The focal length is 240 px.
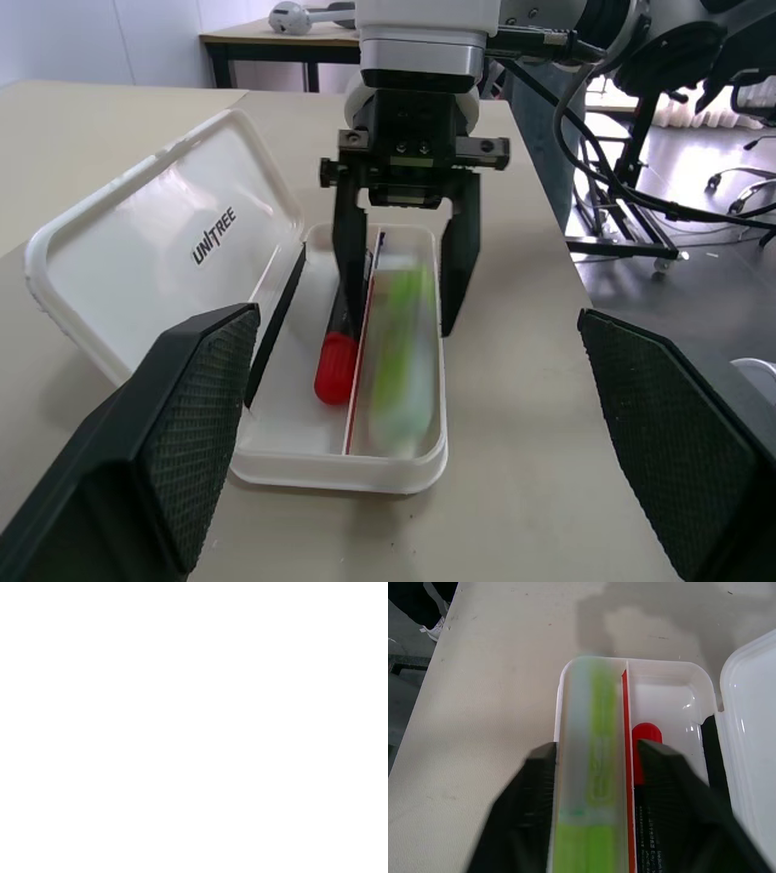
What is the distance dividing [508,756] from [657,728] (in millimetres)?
90

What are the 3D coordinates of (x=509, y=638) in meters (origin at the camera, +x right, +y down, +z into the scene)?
(-0.047, -0.060, 0.162)

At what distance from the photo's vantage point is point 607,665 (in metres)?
0.150

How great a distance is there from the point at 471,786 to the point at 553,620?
0.121 meters

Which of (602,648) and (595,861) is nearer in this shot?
(595,861)

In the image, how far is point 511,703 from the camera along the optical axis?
149mm

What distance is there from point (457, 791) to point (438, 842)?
27 millimetres

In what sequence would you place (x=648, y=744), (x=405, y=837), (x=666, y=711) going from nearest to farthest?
(x=648, y=744) < (x=405, y=837) < (x=666, y=711)

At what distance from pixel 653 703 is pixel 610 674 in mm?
35

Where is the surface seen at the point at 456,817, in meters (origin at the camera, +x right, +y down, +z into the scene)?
(-0.066, 0.049, 0.129)

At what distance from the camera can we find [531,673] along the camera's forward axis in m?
0.156

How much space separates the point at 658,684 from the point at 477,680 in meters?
0.119

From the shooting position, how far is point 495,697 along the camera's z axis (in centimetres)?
14.9

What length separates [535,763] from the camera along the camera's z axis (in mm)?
79

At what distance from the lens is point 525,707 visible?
14.9 centimetres

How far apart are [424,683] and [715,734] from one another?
18.6 cm

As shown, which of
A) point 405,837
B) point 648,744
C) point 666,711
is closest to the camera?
point 648,744

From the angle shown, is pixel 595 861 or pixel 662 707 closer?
pixel 595 861

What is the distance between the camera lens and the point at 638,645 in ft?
0.549

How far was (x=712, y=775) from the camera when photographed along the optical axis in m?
0.142

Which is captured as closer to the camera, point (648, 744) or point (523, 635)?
point (648, 744)

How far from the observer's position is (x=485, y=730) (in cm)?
14.4

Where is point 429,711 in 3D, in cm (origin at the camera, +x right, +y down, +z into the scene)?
(-9.1, -1.0, 14.5)
